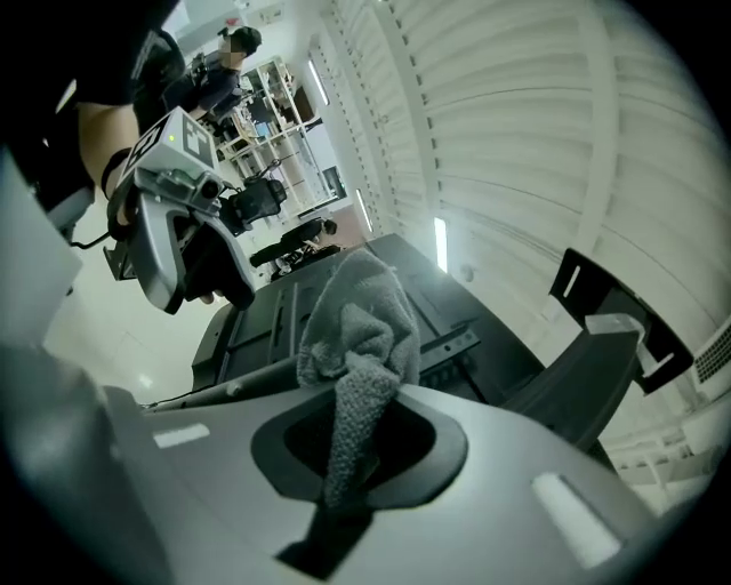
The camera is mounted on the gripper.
Judging by eye, the surface at (x=506, y=283) is 1.5 metres from the camera.
Judging by eye, the surface at (x=470, y=331) is 0.2 metres from the camera.
Judging by eye, the surface at (x=455, y=209) is 1.8 metres from the camera.
Judging by eye, the surface at (x=237, y=217) is 1.8 metres from the camera.
Judging by eye, the surface at (x=412, y=238) is 3.2 metres from the camera.
Judging by eye, the surface at (x=238, y=365) is 0.3 metres from the camera.
The 3D distance between the surface at (x=455, y=209) and the surface at (x=237, y=217) comes to 2.7 metres.
